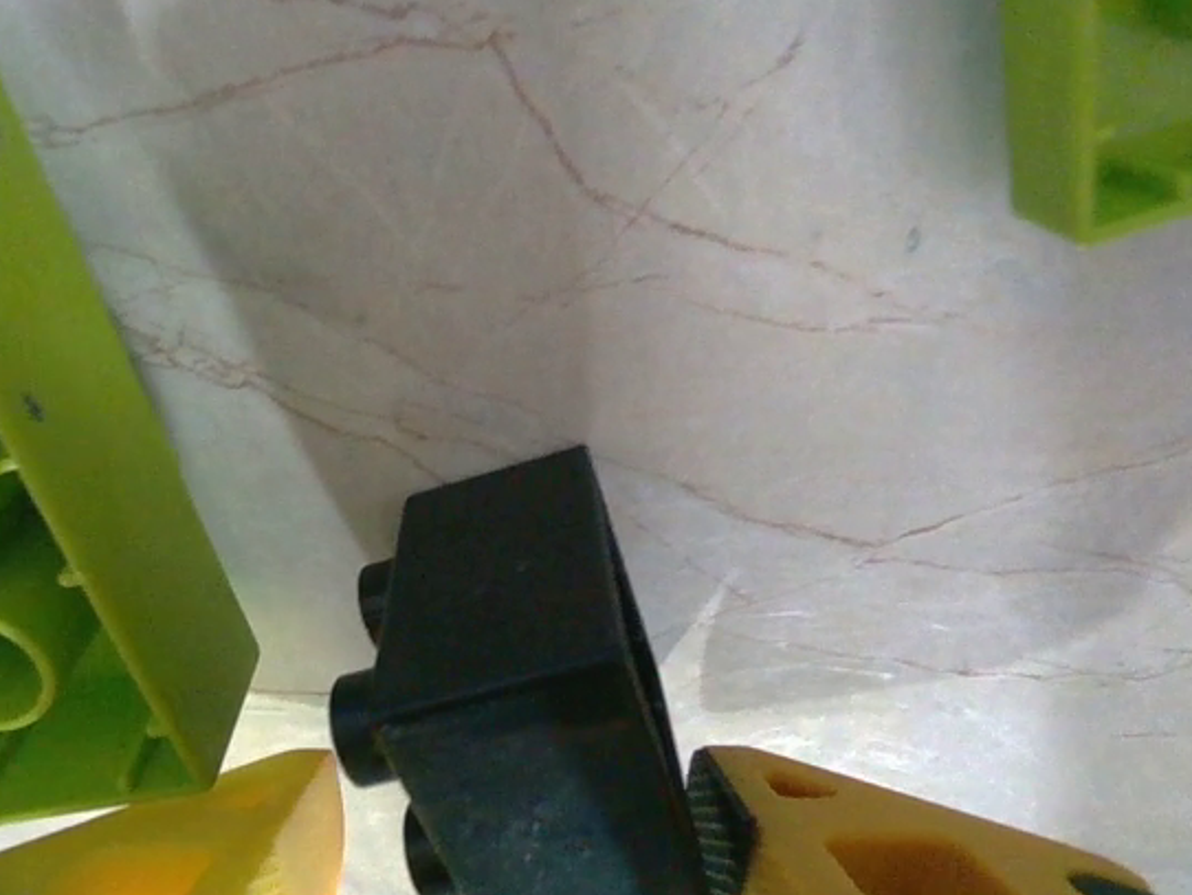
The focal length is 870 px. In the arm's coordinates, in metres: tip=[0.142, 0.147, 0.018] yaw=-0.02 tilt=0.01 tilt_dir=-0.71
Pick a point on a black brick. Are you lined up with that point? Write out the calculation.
Black brick: pixel (513, 709)
Where the gripper would land: (516, 794)
Gap right in the image ~ -0.001 m
Gap up in the image ~ 0.030 m
Image right, in the arm's axes = (cos(yaw), sin(yaw)) = (cos(-0.02), sin(-0.02)) = (1.000, -0.020)
Image up, in the arm's axes = (-sin(yaw), cos(yaw)) = (0.020, 1.000)
Move = gap right * image right + gap up * image up = -0.001 * (1.000, -0.020) + 0.030 * (0.020, 1.000) = (0.000, 0.030) m
Goal = tip + move = (0.142, 0.147) + (0.000, 0.030) = (0.142, 0.177) m
Length of the move = sqrt(0.000**2 + 0.030**2) = 0.030 m
Lined up (within 0.02 m)? 0.030 >= 0.02, so no
